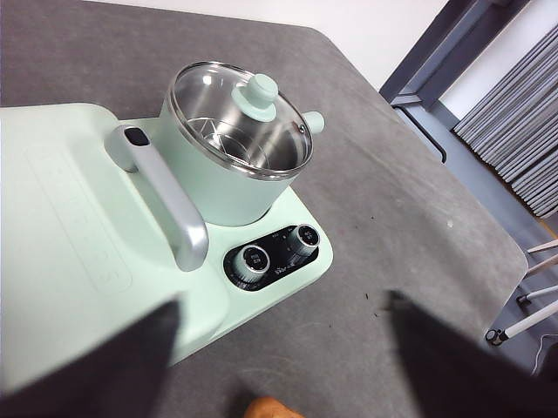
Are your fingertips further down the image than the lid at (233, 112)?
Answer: yes
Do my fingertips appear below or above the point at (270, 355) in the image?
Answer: above
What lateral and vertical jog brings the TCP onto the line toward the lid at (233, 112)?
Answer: 5.4 cm to the left / 2.2 cm up
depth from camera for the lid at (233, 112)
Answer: 40.3 cm
